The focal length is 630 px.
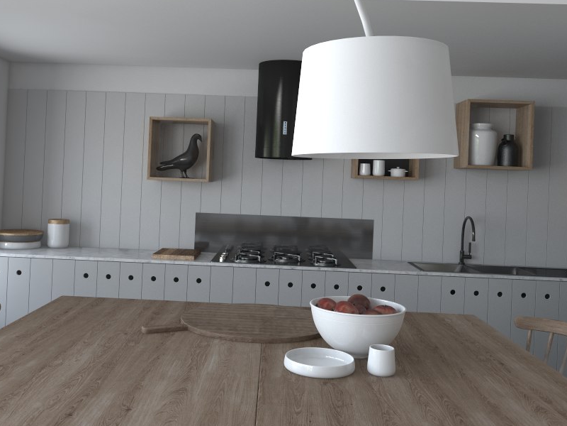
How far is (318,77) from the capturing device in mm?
1606

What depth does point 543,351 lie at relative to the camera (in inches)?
168

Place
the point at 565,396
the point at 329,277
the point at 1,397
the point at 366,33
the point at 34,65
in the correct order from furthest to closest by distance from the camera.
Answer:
the point at 34,65, the point at 329,277, the point at 565,396, the point at 366,33, the point at 1,397

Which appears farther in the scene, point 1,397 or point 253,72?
point 253,72

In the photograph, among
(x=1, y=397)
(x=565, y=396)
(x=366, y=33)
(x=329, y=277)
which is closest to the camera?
(x=1, y=397)

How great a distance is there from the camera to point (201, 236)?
15.6ft

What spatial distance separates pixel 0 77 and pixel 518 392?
13.7 feet

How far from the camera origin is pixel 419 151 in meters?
1.54

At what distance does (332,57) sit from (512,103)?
3258 millimetres

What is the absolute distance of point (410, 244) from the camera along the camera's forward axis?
15.7 feet

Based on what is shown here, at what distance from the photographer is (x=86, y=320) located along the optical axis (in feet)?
7.88

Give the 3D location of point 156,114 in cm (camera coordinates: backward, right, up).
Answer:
(-470, -97, 75)

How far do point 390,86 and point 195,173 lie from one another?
131 inches

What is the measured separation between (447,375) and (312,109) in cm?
92

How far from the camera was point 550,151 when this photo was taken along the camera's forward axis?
187 inches

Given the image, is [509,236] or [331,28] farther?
[509,236]

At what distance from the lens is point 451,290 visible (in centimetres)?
435

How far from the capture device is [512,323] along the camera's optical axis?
4241mm

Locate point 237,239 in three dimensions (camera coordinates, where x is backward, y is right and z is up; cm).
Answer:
(-476, -35, -20)

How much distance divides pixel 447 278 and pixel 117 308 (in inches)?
93.7

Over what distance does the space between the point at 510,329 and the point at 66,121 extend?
3.51m

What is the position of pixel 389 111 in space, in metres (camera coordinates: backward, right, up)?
(-1.53, 0.26, 0.25)

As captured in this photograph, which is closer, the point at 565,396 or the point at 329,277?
the point at 565,396
